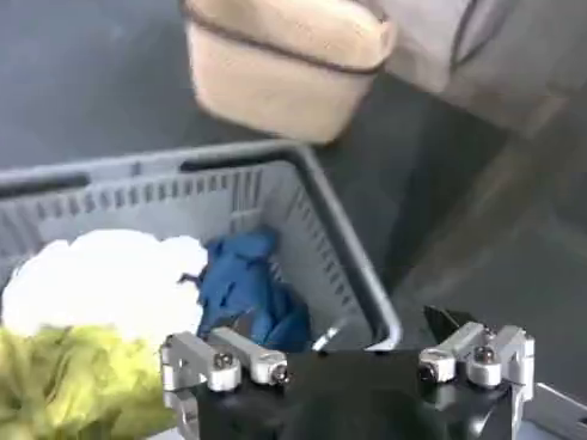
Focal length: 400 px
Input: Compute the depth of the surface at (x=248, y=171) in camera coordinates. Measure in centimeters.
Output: 54.0cm
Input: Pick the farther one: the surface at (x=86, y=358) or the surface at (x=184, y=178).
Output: the surface at (x=184, y=178)
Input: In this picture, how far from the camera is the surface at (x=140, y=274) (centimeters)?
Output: 49.9cm
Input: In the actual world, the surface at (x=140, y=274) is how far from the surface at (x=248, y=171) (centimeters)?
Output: 18.8cm
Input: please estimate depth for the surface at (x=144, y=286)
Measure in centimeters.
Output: 49.5cm
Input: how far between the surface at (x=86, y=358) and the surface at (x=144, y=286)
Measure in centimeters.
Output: 10.0cm
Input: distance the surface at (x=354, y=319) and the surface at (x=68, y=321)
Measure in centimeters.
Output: 32.6cm
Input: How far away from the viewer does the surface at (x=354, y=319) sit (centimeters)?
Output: 48.7cm
